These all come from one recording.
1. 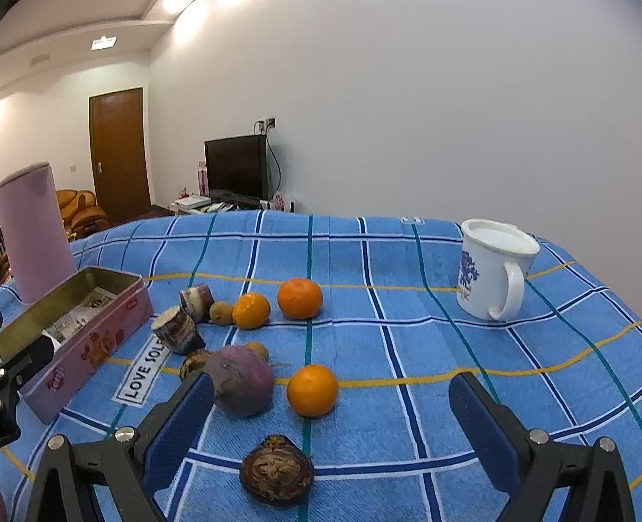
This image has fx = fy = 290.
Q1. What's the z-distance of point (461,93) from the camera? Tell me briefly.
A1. Roughly 96.2 cm from the viewpoint.

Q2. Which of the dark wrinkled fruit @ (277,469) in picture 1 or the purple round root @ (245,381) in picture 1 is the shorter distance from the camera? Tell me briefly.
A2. Should be the dark wrinkled fruit.

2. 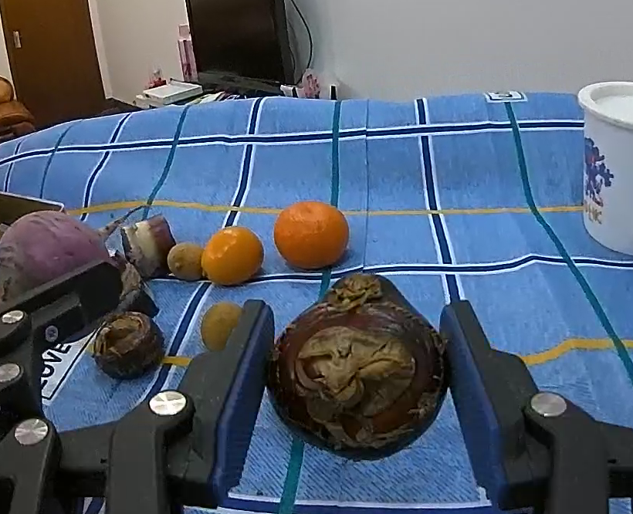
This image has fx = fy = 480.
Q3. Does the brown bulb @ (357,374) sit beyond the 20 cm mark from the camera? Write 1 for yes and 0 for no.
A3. 0

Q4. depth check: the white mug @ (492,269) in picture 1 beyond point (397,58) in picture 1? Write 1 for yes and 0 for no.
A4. 0

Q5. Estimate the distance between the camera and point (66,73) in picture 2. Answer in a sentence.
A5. It's 373.8 cm away.

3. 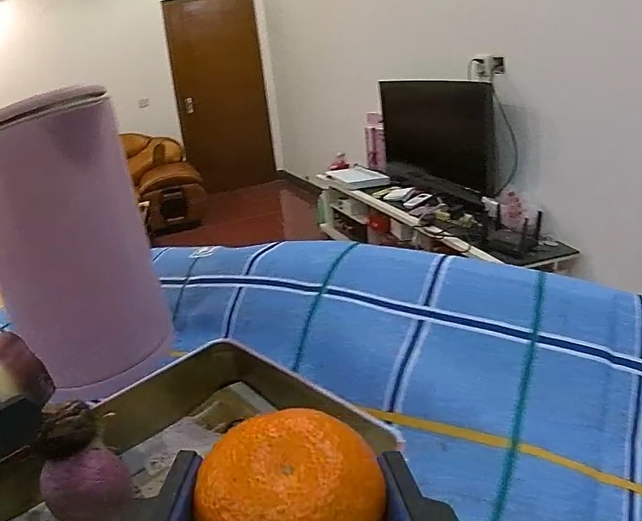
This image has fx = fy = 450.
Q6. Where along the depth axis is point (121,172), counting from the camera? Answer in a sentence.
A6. The depth is 30.1 cm.

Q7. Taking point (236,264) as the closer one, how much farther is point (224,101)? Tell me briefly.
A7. By about 369.3 cm.

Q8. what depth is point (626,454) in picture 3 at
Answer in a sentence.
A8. Point (626,454) in picture 3 sits about 19.4 cm away.

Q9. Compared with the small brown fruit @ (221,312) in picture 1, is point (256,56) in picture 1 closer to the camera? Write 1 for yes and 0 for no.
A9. 0

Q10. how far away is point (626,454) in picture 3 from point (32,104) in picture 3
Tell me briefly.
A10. Approximately 41.7 cm.

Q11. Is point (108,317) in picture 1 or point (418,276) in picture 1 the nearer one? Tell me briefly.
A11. Should be point (108,317) in picture 1.

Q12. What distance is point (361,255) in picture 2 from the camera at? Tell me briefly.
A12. Looks like 30.6 cm.

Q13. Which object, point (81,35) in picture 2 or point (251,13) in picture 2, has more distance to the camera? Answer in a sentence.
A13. Point (81,35) in picture 2 is the farther one.

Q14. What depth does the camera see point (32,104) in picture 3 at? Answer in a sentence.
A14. It's roughly 23.3 cm from the lens.

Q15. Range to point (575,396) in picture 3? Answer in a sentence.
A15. That's 22.8 cm.

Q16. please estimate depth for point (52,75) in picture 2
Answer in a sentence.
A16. It's roughly 365.2 cm from the lens.

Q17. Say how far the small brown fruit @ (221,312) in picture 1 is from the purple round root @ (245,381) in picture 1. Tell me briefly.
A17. ~12.3 cm

